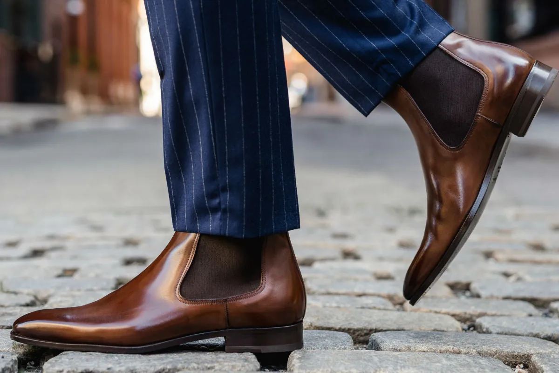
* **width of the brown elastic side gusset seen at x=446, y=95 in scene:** 7.7 centimeters.
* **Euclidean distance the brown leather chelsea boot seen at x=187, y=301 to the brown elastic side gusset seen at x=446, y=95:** 35.8 centimeters.
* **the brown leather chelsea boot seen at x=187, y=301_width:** 10.9 centimeters.
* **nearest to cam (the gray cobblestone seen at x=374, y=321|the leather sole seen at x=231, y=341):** The leather sole.
